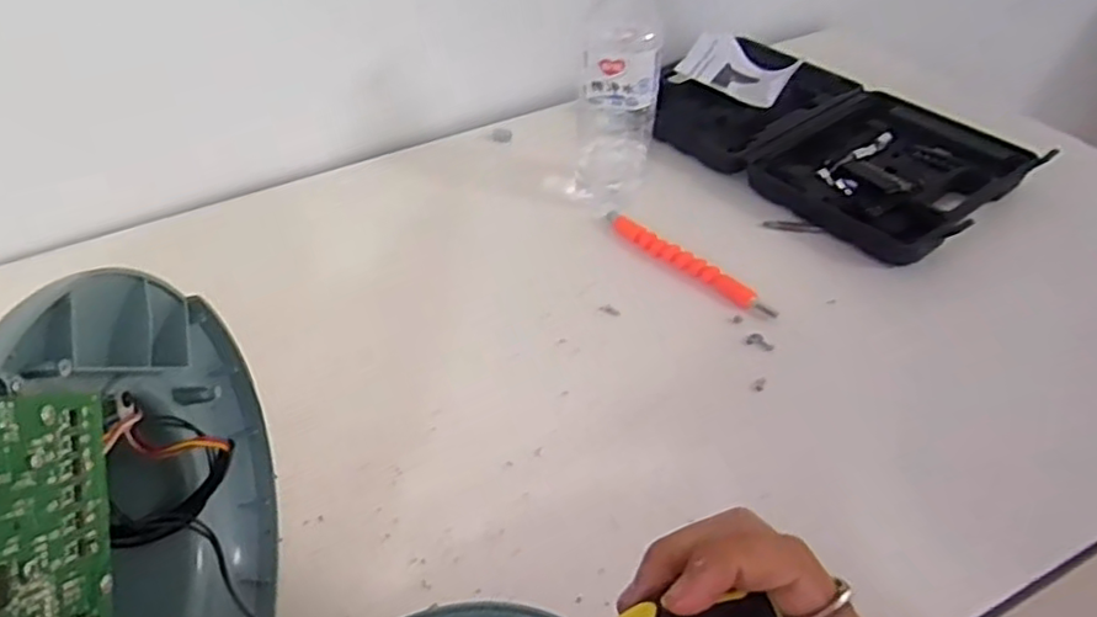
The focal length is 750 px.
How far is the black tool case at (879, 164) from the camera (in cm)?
72.0
